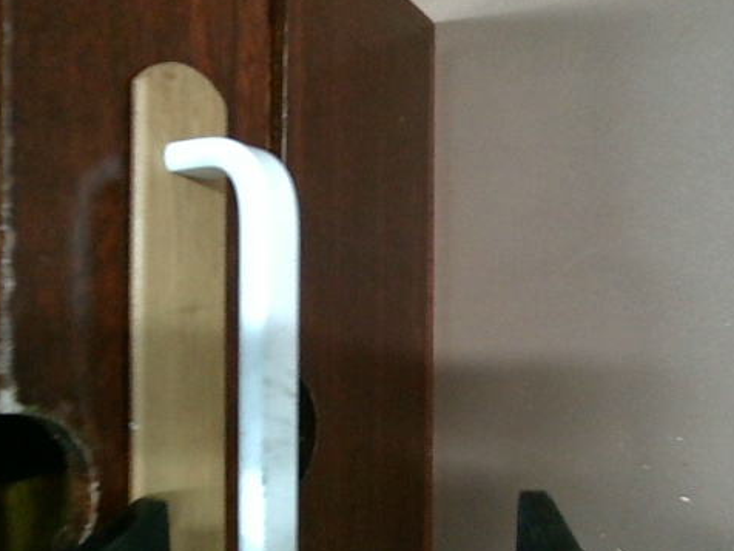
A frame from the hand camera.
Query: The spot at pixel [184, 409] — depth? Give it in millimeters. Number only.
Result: 152
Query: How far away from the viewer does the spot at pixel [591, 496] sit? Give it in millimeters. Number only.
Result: 241
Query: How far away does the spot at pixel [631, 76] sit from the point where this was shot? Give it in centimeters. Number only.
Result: 23.8
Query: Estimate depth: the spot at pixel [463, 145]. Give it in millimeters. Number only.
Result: 277
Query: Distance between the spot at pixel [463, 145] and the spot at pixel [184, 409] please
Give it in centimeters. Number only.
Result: 18.1
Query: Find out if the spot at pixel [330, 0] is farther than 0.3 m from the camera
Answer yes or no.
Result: No.
